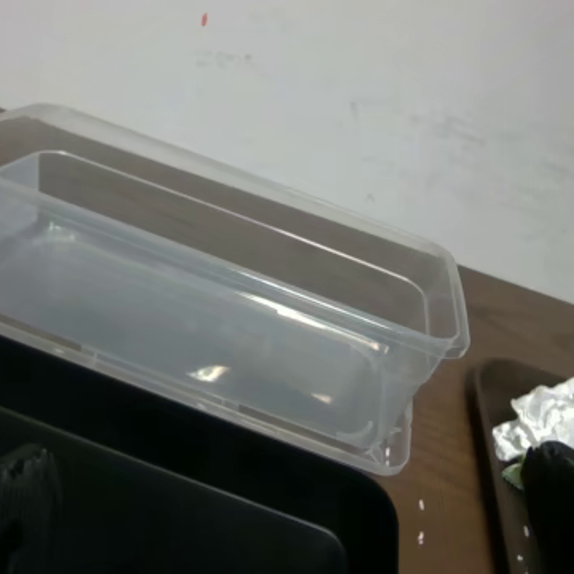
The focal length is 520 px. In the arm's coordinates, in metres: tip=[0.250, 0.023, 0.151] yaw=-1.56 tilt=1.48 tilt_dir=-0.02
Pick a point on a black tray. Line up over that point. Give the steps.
Black tray: pixel (195, 496)
Spot straight below the gripper: below the image
Error right in the image ≈ 0.002 m
Error up in the image ≈ 0.109 m
Image right, in the arm's axes = (cos(yaw), sin(yaw)) = (cos(-1.56), sin(-1.56)) = (0.011, -1.000)
Image up, in the arm's axes = (-sin(yaw), cos(yaw)) = (1.000, 0.011)
Move = error right × image right + error up × image up = 0.002 × (0.011, -1.000) + 0.109 × (1.000, 0.011) = (0.109, -0.001) m
New position = tip + move = (0.250, 0.023) + (0.109, -0.001) = (0.359, 0.022) m
Length of the move = √(0.109² + (-0.001)²) = 0.109 m
Lined up before the move (within 0.02 m)? 0.109 ≥ 0.02, so no
